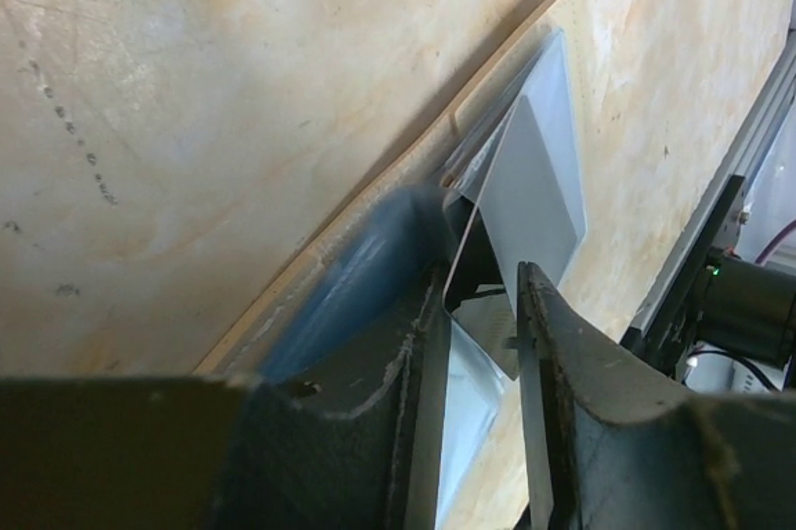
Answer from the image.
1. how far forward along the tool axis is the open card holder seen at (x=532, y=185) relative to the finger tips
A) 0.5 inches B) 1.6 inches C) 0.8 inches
B
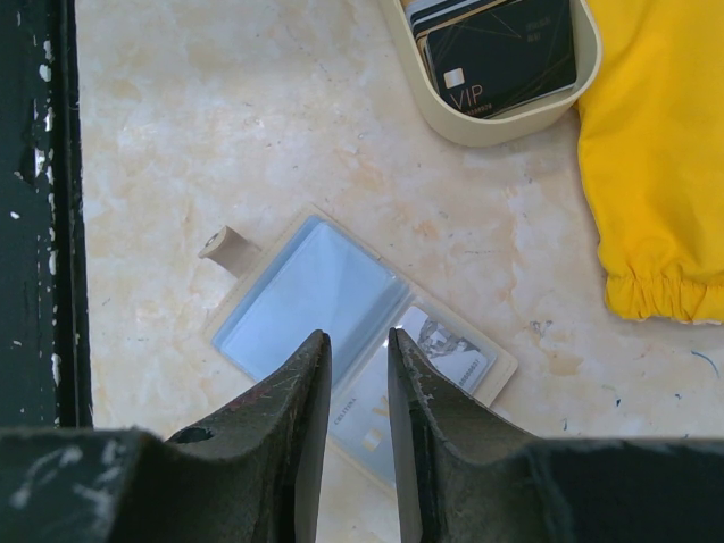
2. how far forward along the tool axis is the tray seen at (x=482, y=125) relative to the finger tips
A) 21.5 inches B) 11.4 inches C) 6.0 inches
C
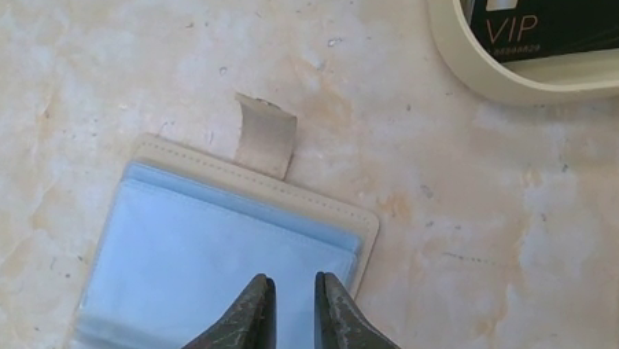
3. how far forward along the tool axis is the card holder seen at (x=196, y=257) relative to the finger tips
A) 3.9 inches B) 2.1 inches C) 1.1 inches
B
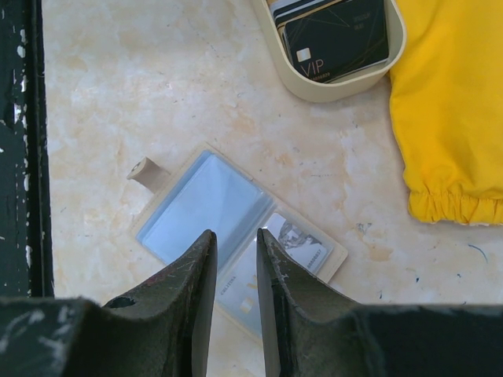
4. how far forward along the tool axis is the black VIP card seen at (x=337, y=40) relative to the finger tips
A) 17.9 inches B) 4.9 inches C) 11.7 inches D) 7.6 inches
D
